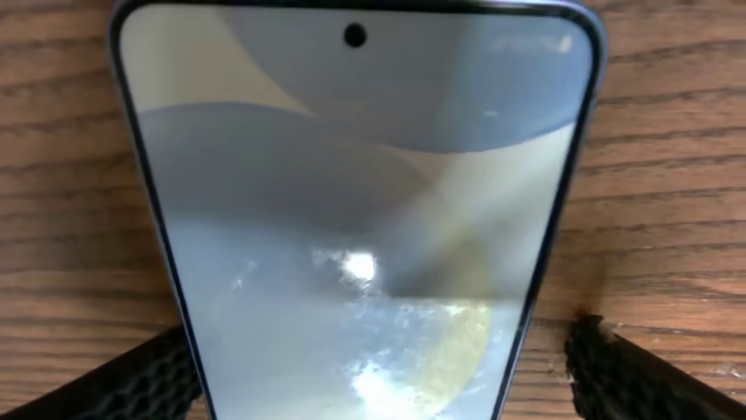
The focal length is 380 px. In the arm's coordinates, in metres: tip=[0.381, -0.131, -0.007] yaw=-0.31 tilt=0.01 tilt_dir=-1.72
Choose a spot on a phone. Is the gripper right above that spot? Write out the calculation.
Phone: at (358, 127)
Spot straight below the gripper: (370, 344)
Error right in the picture ≈ -0.003 m
Error up in the picture ≈ 0.058 m
Picture right, in the arm's axes = (cos(yaw), sin(yaw)) = (cos(-0.31), sin(-0.31)) = (0.952, -0.305)
Picture up, in the arm's axes = (-sin(yaw), cos(yaw)) = (0.305, 0.952)
Move = error right × picture right + error up × picture up = -0.003 × (0.952, -0.305) + 0.058 × (0.305, 0.952) = (0.015, 0.056) m
New position = tip + move = (0.381, -0.131) + (0.015, 0.056) = (0.396, -0.075) m
Length of the move = √(0.015² + 0.056²) = 0.058 m
Lined up (within 0.02 m)? 0.058 ≥ 0.02, so no
